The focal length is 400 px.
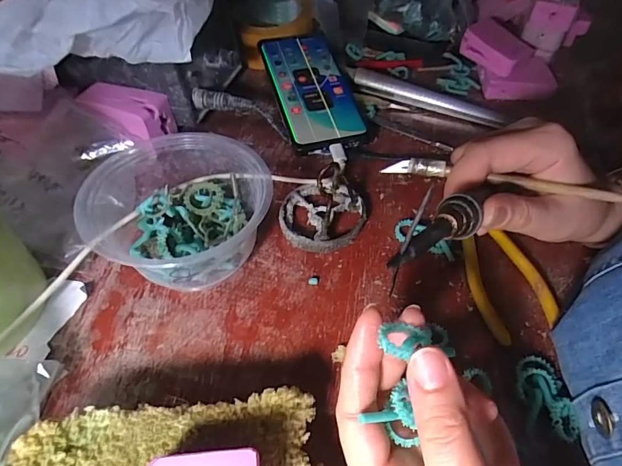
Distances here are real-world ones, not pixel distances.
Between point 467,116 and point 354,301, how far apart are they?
255 mm

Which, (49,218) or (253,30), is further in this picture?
(253,30)

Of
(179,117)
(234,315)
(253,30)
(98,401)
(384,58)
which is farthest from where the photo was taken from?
(384,58)

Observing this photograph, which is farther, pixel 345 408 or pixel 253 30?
pixel 253 30

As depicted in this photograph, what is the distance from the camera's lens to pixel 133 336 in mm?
270

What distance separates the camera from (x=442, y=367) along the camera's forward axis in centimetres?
14.7

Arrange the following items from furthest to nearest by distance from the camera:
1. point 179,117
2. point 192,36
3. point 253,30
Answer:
point 253,30
point 179,117
point 192,36

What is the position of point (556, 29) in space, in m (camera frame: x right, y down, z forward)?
(0.296, -0.246, 0.454)

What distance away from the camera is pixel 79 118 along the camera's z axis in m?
0.349

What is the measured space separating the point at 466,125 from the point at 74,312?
1.266ft

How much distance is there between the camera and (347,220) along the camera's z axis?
1.079 feet

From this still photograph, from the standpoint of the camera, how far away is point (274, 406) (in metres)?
0.204

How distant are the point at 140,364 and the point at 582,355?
0.257 metres

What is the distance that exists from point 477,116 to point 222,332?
33.0 cm

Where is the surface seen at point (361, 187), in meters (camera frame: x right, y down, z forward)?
(0.046, -0.041, 0.352)

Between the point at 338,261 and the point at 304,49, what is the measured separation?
0.842 feet

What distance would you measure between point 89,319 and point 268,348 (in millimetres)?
120

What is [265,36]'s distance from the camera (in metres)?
0.449

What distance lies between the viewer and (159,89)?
0.362 meters

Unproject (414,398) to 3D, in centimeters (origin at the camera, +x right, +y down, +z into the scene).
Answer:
(3.9, 6.2, 14.6)

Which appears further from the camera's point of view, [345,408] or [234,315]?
[234,315]

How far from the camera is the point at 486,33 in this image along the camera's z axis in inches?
17.26

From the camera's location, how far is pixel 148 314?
27.9 cm
